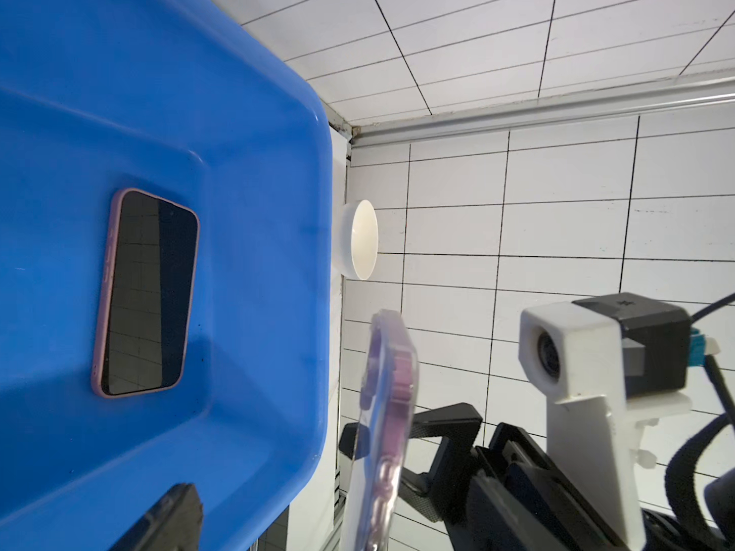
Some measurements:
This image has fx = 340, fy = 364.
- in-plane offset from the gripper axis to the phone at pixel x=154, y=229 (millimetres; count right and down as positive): -137, -10
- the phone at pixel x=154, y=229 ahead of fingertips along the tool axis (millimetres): 212
